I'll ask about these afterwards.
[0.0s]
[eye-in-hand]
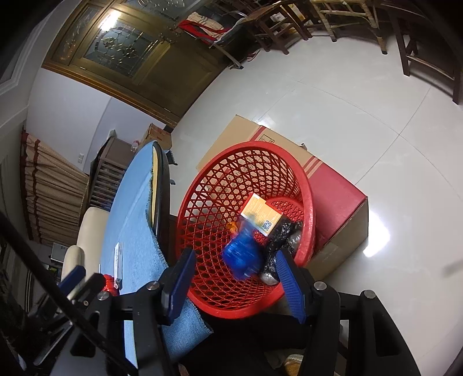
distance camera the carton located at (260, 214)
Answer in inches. about 11.3 inches
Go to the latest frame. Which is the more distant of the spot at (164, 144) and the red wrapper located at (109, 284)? the spot at (164, 144)
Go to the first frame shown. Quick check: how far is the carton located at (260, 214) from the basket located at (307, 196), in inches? about 5.3 inches
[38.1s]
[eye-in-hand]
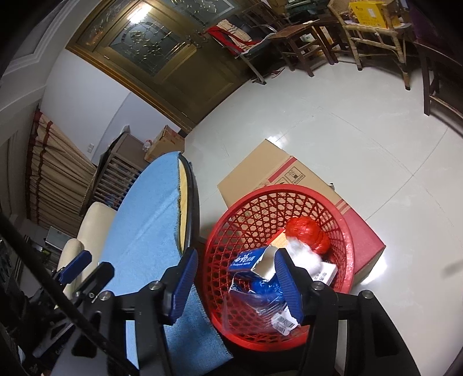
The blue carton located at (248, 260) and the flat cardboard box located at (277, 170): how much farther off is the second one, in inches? about 7.0 inches
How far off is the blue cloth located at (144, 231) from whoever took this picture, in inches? about 16.2 inches
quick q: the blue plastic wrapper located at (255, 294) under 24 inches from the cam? yes
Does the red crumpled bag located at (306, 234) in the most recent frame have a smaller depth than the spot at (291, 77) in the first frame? yes
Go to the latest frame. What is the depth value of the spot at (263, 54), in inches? about 69.7 inches
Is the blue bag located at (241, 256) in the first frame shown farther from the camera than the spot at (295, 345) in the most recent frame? yes
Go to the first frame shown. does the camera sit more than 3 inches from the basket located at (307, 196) yes
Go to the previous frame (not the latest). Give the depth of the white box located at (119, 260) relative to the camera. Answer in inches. about 14.4 inches
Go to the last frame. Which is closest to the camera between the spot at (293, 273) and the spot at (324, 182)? the spot at (293, 273)
